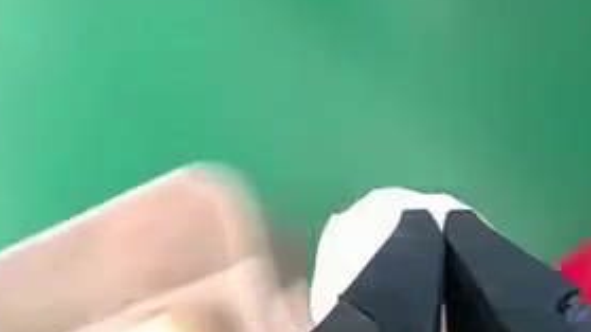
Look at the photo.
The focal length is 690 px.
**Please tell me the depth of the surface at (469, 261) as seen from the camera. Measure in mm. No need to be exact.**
86 mm

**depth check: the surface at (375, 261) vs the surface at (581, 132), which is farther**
the surface at (581, 132)

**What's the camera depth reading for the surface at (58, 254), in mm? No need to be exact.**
239 mm

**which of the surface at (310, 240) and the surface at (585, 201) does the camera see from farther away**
the surface at (310, 240)

